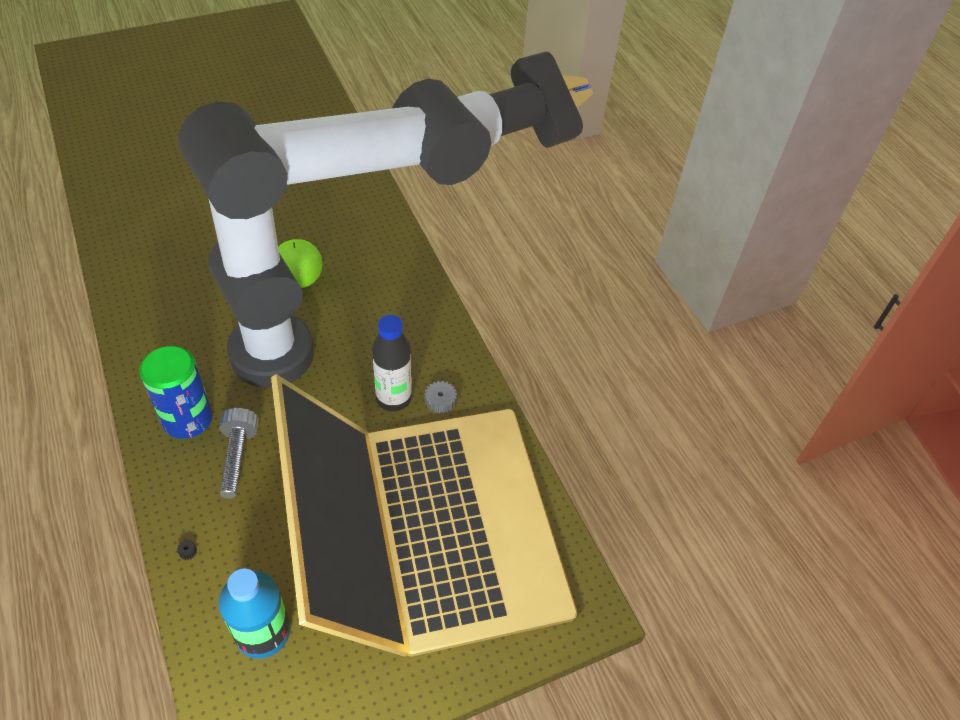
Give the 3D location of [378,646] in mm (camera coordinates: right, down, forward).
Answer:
(-109, 308, 920)

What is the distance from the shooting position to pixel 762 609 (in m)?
2.015

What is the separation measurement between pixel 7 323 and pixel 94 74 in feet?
3.631

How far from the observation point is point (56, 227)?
2659mm

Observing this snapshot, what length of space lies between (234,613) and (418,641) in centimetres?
21.2

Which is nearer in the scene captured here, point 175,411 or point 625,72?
point 175,411

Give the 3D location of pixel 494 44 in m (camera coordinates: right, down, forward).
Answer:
(0.057, -1.251, 3.397)

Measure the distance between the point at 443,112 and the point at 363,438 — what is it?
0.422 meters

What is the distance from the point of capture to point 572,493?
7.147 ft

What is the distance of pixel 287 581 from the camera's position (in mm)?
1019

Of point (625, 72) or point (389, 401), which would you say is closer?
point (389, 401)

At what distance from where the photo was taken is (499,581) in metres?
1.020

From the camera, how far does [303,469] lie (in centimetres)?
94.9

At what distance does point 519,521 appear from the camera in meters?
1.070

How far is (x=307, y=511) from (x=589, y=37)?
223.0 centimetres

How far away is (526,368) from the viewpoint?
7.926 ft
